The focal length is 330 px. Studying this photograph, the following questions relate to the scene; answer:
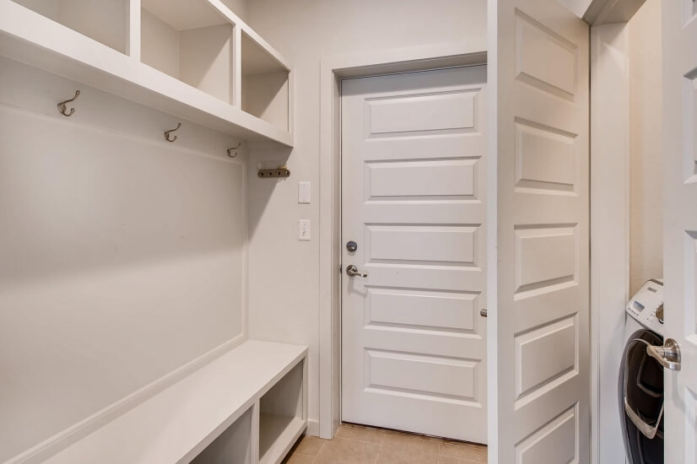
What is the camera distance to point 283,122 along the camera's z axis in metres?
1.98

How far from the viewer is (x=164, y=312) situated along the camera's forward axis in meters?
1.47

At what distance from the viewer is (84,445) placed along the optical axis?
1.09 m

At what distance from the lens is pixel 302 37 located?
193 cm

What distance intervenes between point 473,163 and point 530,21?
28.2 inches

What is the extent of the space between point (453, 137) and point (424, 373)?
4.34 feet

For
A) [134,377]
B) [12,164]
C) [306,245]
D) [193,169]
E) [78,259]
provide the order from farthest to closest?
[306,245]
[193,169]
[134,377]
[78,259]
[12,164]

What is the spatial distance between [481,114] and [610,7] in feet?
2.09

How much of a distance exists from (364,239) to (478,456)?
1.30 metres

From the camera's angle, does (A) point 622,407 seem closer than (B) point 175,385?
Yes

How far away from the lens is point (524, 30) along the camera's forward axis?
1.16 metres

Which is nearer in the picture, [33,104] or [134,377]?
[33,104]

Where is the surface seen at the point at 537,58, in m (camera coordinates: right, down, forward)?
(0.68, -0.62, 1.19)

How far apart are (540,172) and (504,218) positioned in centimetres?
27

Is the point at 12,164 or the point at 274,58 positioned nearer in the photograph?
the point at 12,164

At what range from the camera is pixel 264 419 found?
6.42 ft

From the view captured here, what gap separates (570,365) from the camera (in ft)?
4.42

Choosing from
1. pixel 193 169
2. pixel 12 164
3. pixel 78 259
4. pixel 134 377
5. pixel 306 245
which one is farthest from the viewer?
pixel 306 245

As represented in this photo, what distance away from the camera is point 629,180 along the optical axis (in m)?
1.36

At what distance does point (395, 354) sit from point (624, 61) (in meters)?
1.73

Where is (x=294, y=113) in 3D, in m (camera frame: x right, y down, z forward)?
(-0.32, -0.70, 1.95)

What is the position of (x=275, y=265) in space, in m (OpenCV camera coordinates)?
(-0.44, 0.20, 2.02)

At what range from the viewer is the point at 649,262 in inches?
53.3
